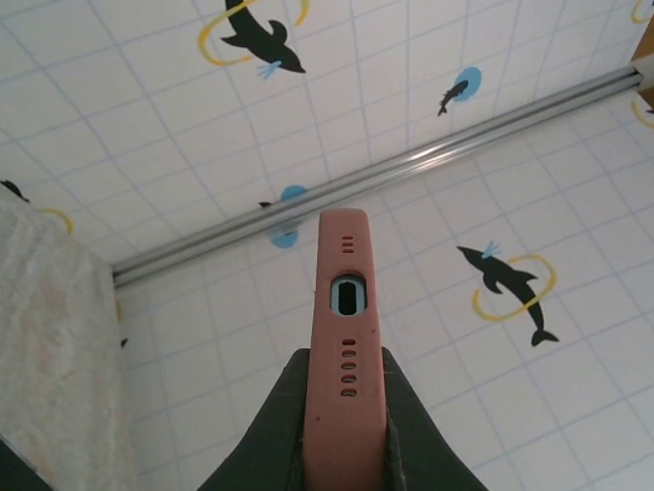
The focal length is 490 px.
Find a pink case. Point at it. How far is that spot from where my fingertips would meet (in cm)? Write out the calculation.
Where the fingertips would meet: at (341, 374), depth ≈ 9.6 cm
Pink case: at (344, 427), depth ≈ 6.2 cm
Forward = object depth - fingertip depth = 6.2 - 9.6 = -3.4 cm
Right of the fingertips ≈ 0.0 cm
Down from the fingertips ≈ -0.5 cm
Distance = √(forward² + right² + down²) = √((-3.4)² + 0.0² + (-0.5)²) = 3.4 cm
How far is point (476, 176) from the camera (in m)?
0.819
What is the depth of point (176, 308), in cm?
77.0
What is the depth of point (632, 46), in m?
0.812
